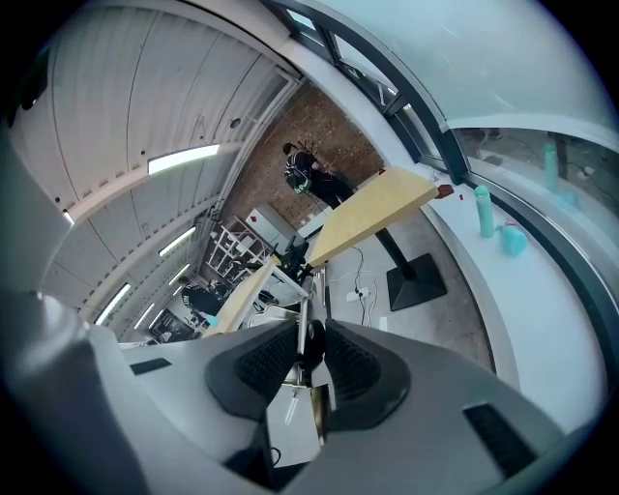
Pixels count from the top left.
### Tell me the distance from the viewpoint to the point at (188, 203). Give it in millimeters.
2946 millimeters

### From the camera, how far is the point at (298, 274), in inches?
90.3 inches

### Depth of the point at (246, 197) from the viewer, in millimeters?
3761 millimeters

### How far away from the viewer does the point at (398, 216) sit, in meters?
0.462 meters

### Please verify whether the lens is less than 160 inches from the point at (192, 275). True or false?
false

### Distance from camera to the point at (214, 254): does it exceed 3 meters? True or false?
true

